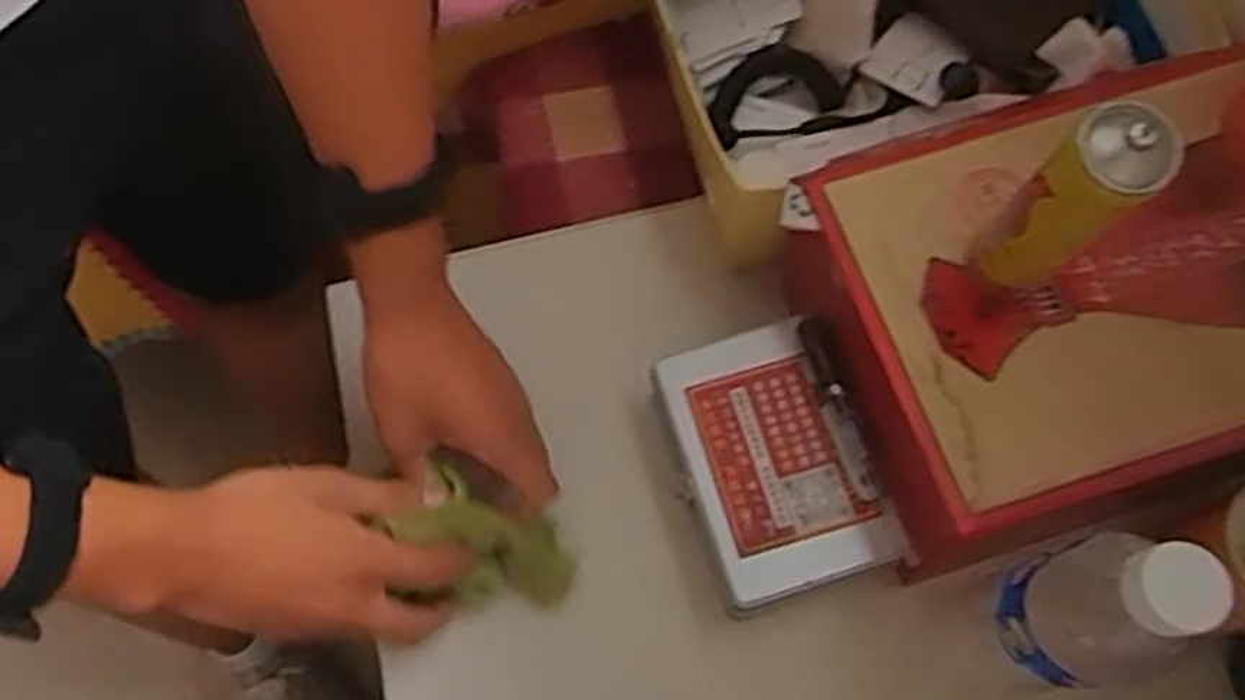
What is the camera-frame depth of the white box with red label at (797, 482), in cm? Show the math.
Edges: (730, 337), (821, 583)
True size across the line of sight ≈ 14.7 cm
Size in the image = √((821 - 730)² + (583 - 337)²) = 262 px
Focal length ≈ 1030 px
Depth = focal length × true size / size in the image = 1030 × 14.7 / 262 = 57.8 cm
